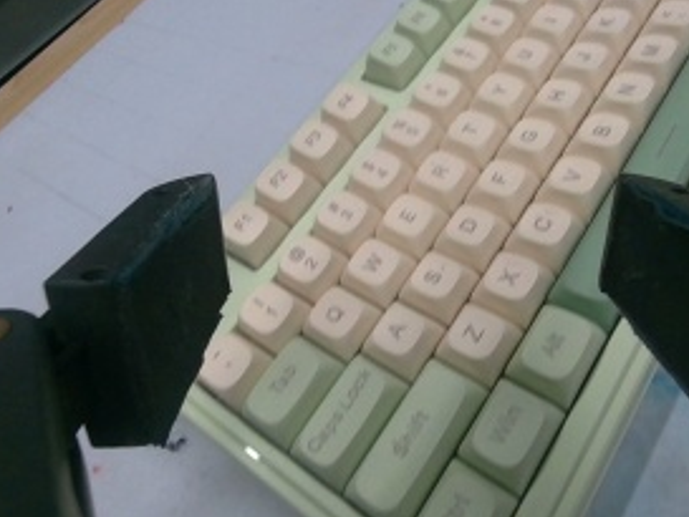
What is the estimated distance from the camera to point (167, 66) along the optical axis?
327 millimetres

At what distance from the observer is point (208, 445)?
0.19 m

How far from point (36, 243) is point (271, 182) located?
15.8 cm

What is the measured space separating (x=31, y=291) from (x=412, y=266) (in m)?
0.19

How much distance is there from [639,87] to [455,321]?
0.313 feet

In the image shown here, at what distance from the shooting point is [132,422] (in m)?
0.08

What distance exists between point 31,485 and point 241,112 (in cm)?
24.6

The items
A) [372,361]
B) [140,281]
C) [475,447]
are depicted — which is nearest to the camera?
[140,281]

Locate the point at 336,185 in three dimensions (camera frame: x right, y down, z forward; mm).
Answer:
(-2, -25, 186)

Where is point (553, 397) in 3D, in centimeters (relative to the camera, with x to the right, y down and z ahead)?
(5.1, 3.4, 13.1)

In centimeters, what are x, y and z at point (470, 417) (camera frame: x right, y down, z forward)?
(3.2, 4.0, 13.5)

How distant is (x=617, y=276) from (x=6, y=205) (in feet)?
1.02

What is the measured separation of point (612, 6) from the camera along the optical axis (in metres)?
0.19

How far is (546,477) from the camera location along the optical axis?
12.5 cm

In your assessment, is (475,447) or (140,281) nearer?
(140,281)

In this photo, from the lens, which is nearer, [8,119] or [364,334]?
[364,334]

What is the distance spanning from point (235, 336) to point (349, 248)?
1.68 inches

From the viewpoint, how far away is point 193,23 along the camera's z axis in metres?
0.34

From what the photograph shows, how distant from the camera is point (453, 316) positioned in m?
0.15

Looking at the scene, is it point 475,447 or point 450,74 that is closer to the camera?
point 475,447

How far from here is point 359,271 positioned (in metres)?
0.16

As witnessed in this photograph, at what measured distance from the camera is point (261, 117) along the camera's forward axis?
271mm

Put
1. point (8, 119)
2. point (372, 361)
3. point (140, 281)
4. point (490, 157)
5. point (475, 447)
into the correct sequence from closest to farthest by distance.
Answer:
1. point (140, 281)
2. point (475, 447)
3. point (372, 361)
4. point (490, 157)
5. point (8, 119)
